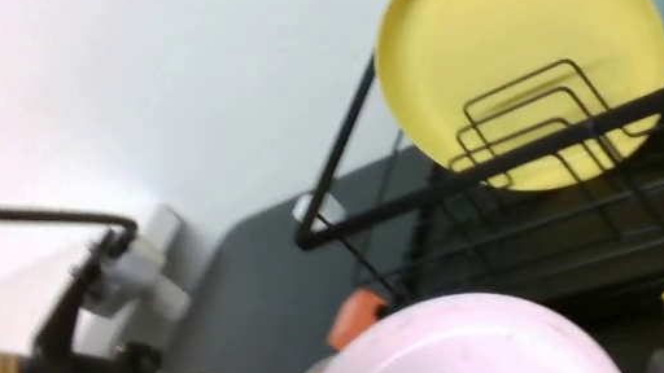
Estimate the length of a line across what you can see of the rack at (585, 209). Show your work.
Physical size ≈ 17.5 cm
Edge pixels: (544, 67), (617, 314)
Apparent size = sqrt((617 - 544)^2 + (314 - 67)^2) = 258 px
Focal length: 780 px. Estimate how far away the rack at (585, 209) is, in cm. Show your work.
Depth = focal length * physical size / apparent size = 780 * 17.5 / 258 = 52.9 cm
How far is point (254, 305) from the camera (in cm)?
77.4
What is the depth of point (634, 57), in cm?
51.9
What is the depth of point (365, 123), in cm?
81.0
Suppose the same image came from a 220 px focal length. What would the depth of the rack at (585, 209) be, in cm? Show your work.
Depth = focal length * physical size / apparent size = 220 * 17.5 / 258 = 14.9 cm
